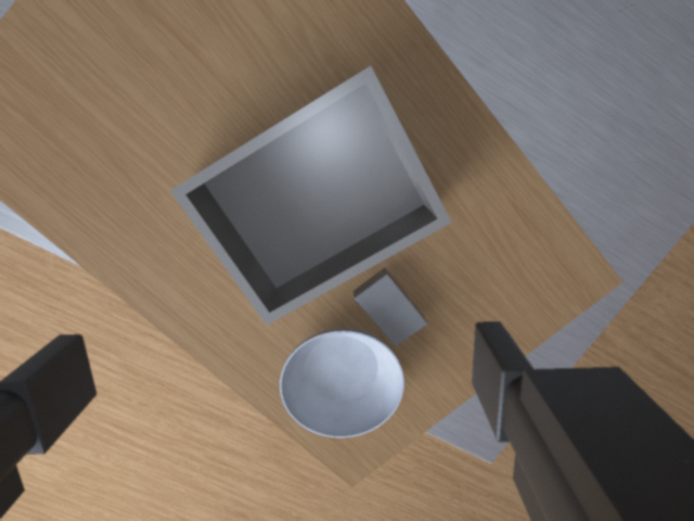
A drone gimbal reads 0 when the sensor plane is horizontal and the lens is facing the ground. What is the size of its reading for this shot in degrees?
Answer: 19°
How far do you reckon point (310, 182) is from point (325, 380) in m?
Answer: 0.181 meters
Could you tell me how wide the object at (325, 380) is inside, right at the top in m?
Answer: 0.103 meters
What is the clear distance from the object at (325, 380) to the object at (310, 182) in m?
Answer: 0.036 meters
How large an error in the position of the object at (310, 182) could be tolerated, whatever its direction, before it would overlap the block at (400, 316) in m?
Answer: 0.025 meters
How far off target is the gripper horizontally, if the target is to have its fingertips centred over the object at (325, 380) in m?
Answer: 0.165 meters
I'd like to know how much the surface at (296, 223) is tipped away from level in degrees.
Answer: 0°
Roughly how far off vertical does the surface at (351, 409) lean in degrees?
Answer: 47°
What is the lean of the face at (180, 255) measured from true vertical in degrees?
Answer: 90°
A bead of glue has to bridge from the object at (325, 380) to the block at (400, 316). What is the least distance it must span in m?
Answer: 0.006 meters
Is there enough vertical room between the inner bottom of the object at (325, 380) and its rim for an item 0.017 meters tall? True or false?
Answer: true
